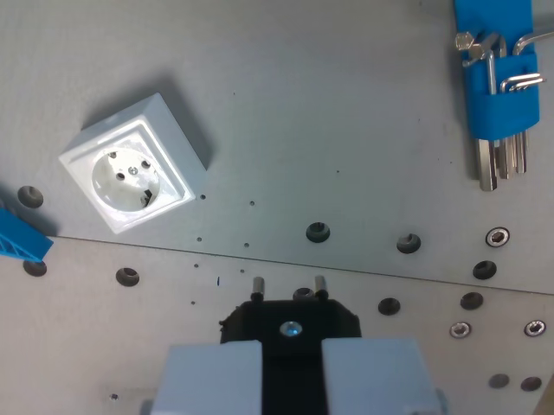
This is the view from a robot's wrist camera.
Prompt: How far off is the white socket at (x=134, y=167) from whoever took this picture? A rough figure will do.
Response: Approximately 33cm.

Prompt: Please compute the straight-line distance between the blue holder at (x=498, y=79) and the white socket at (x=134, y=167). A rough figure will do.
Response: roughly 23cm

Prompt: please estimate depth for the grey metal plate at (x=346, y=130)
A rough figure will do.
Response: Depth: 36cm.

Prompt: What's the distance to the blue holder at (x=498, y=79) from the camera position? A rough figure will do.
Response: Around 33cm.

Prompt: Is the spot at pixel (x=370, y=238) less than 27cm away from where the picture was taken?
Response: No

Prompt: Say the depth of the spot at pixel (x=48, y=45). A rough figure will do.
Response: Looks like 33cm.

